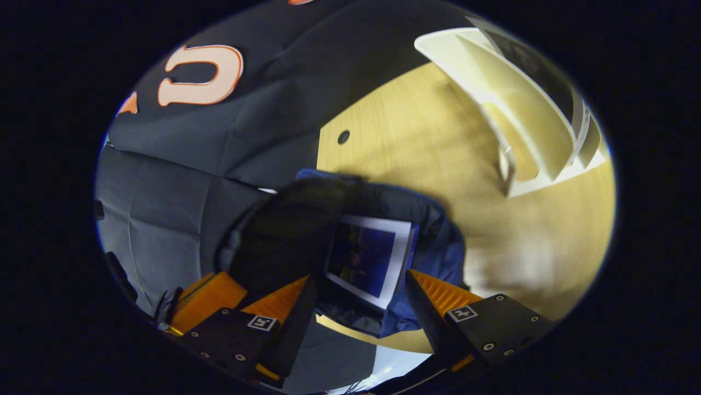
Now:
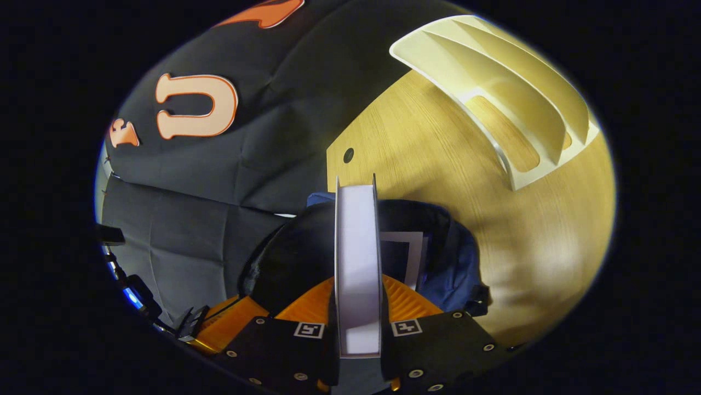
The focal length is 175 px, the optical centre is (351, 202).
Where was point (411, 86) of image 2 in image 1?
[421, 80]
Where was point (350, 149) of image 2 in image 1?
[346, 131]
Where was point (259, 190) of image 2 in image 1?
[246, 163]
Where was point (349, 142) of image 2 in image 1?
[346, 124]
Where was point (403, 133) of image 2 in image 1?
[405, 123]
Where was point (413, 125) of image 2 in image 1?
[417, 116]
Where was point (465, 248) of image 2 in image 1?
[454, 245]
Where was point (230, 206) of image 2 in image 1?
[214, 176]
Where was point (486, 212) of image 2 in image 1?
[477, 212]
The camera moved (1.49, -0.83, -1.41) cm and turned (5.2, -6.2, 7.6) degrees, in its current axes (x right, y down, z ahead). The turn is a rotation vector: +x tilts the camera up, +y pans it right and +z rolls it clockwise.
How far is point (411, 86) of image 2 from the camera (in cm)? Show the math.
Same point in image 1: (421, 80)
Lens distortion: too large to triangulate
Estimated depth ~ 35.4 cm
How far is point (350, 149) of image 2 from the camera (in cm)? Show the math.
Same point in image 1: (346, 131)
Lens distortion: too large to triangulate
Estimated depth ~ 54.4 cm
